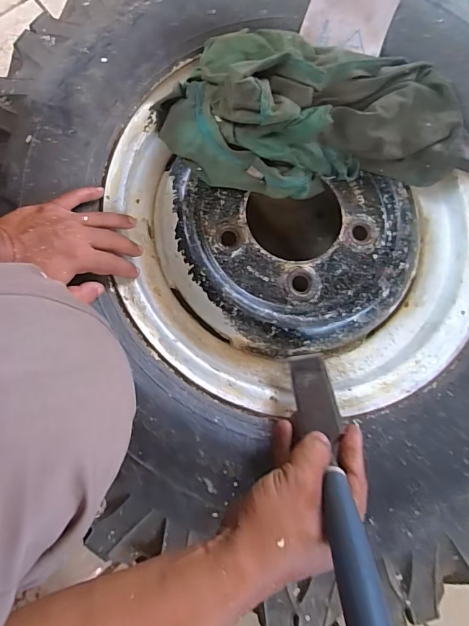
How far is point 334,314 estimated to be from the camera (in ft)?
1.551

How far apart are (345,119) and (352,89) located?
4.7 centimetres

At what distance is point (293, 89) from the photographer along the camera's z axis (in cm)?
38.4

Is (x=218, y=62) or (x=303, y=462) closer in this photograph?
(x=303, y=462)

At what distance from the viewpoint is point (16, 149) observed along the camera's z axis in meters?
0.383

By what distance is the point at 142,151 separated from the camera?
454 millimetres

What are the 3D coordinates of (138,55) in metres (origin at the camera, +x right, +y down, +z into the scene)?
(-0.112, -0.303, 0.417)

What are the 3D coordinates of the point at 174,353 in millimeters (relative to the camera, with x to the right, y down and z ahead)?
(-66, 38, 440)

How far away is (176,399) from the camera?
418 millimetres

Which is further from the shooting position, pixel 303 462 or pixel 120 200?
pixel 120 200

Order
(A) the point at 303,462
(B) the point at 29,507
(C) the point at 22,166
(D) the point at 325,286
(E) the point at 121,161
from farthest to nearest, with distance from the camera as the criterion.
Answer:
(D) the point at 325,286, (E) the point at 121,161, (C) the point at 22,166, (A) the point at 303,462, (B) the point at 29,507

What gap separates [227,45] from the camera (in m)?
0.417

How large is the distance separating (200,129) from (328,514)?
0.375 m

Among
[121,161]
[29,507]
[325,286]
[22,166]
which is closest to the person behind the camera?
[29,507]

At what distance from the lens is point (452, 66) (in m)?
0.477

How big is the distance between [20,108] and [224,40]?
0.810ft

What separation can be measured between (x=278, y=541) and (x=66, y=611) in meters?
0.143

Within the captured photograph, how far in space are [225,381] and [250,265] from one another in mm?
131

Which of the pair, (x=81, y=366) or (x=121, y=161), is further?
(x=121, y=161)

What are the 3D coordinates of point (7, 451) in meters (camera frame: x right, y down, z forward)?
(-0.081, 0.047, 0.147)

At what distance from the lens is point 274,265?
480mm

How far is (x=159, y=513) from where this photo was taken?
1.324 feet

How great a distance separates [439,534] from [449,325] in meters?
0.197
